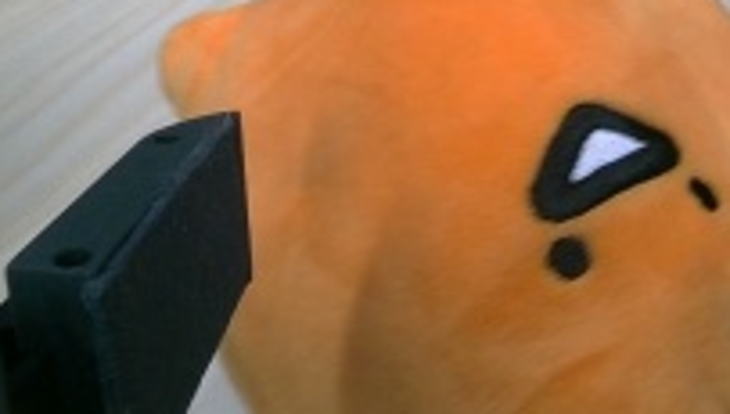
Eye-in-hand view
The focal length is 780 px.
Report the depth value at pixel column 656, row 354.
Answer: approx. 115 mm
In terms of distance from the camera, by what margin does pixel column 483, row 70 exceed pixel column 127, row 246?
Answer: approx. 52 mm
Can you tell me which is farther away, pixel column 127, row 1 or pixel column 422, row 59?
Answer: pixel column 127, row 1
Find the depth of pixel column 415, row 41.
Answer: approx. 132 mm
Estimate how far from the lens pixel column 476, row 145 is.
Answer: approx. 122 mm
